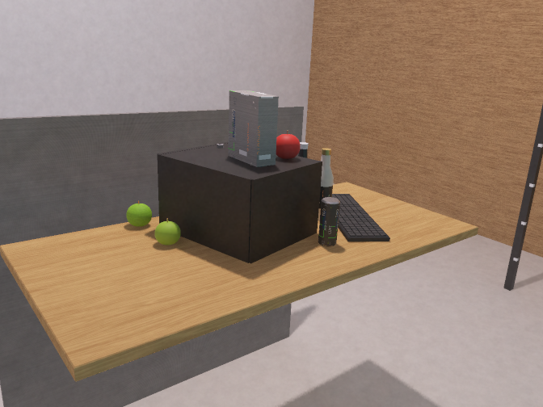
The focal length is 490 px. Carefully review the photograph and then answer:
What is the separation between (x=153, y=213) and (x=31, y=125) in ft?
1.732

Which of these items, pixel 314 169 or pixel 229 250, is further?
pixel 314 169

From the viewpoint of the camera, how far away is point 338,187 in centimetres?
196.5

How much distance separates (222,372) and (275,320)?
0.372 metres

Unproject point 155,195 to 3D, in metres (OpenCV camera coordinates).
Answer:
(-0.441, -0.029, 1.895)

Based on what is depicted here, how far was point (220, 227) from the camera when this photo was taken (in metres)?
1.300

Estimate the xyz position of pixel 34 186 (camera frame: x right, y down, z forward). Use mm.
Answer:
(-764, -56, 1627)

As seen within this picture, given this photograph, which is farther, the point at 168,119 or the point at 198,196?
the point at 168,119

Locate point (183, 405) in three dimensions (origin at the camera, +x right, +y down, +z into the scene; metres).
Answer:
(-0.372, 0.854, 2.089)

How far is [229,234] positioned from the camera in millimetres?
1284

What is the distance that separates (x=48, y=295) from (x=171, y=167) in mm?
465

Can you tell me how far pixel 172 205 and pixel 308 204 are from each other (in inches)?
15.21

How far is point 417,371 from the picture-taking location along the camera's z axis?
92.43 inches

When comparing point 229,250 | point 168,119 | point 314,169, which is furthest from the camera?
point 168,119

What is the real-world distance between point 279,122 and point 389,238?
0.912 m

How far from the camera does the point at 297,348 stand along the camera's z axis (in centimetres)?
249.8

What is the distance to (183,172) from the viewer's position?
134.7cm

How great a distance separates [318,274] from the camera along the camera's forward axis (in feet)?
3.979

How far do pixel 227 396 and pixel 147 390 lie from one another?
0.342 meters

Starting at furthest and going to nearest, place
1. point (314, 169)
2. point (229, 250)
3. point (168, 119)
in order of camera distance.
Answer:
point (168, 119) > point (314, 169) > point (229, 250)

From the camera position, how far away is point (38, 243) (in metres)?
1.331

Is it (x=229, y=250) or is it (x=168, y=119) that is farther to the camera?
(x=168, y=119)

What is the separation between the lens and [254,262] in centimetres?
126.8
